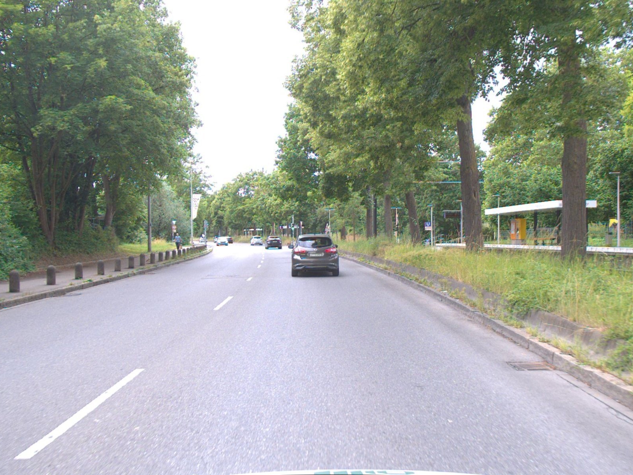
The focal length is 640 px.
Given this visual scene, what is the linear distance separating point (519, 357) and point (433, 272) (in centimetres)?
1030

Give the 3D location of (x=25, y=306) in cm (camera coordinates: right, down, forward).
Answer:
(-702, 158, 1563)

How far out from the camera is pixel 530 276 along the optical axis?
12.2 meters

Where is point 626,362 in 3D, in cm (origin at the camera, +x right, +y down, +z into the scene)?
(330, 127, 674)

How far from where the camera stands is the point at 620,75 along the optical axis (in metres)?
10.8

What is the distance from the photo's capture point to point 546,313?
371 inches

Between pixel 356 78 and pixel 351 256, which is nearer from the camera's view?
pixel 356 78

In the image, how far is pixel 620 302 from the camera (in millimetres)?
7434

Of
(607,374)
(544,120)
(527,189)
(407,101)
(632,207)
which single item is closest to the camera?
(607,374)

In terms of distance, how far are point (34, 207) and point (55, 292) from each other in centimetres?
1128

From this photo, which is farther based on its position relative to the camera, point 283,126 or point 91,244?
point 283,126

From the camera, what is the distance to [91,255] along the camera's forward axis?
119 ft

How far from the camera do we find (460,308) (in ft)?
43.3

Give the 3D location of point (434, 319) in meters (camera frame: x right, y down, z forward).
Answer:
(2.18, 1.44, 11.74)

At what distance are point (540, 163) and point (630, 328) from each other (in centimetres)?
6008

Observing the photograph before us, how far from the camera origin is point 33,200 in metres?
30.9

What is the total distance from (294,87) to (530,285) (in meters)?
11.8

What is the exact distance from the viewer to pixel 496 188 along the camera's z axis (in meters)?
61.9

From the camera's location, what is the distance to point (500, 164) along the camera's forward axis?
206 ft

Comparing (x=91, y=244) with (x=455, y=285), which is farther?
(x=91, y=244)

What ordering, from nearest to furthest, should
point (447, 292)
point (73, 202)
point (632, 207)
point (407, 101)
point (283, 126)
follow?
point (407, 101) → point (447, 292) → point (73, 202) → point (632, 207) → point (283, 126)

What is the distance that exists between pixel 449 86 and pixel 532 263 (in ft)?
12.9

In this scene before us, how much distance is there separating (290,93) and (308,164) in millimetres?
37981
